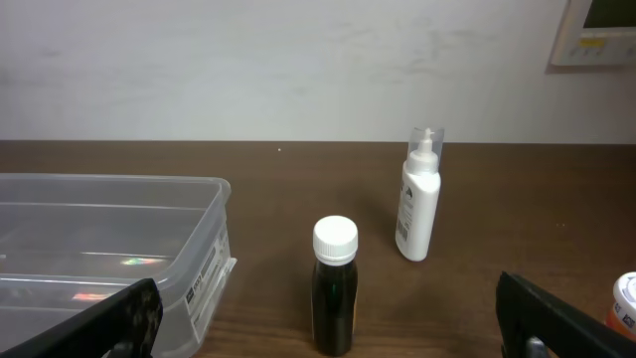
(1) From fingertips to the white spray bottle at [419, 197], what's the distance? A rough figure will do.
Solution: 226 millimeters
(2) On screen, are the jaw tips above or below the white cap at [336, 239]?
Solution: below
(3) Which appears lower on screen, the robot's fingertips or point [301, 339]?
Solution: point [301, 339]
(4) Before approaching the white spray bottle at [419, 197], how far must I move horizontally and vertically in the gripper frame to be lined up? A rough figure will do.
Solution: 96 millimeters to the right, 69 millimeters down
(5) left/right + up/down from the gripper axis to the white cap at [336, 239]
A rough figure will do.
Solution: 13 millimeters to the right, 50 millimeters down
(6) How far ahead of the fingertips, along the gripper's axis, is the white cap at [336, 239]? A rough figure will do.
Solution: 99 millimeters
